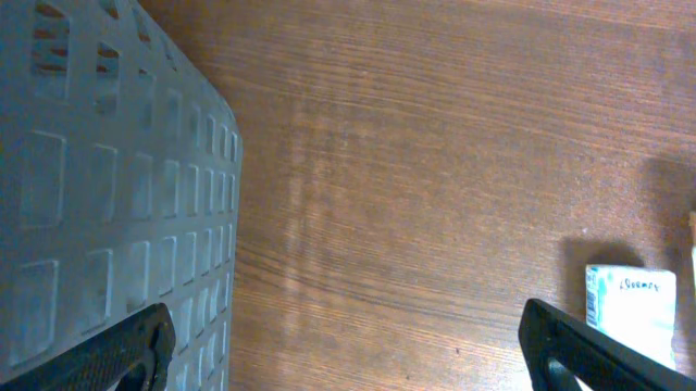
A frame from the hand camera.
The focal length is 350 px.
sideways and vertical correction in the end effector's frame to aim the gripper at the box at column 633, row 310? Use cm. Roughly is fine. It's 21 cm right and 11 cm down.
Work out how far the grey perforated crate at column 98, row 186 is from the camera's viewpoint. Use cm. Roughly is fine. 12 cm.
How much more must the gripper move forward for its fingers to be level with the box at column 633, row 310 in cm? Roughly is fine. I'd say 12 cm.
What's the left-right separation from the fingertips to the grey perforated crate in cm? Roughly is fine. Best guess: 8 cm left.
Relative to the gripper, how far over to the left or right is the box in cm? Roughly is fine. 21 cm right, approximately.
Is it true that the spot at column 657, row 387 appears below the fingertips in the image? Yes.
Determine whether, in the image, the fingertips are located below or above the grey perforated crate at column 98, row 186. In the image, the fingertips are below the grey perforated crate at column 98, row 186.
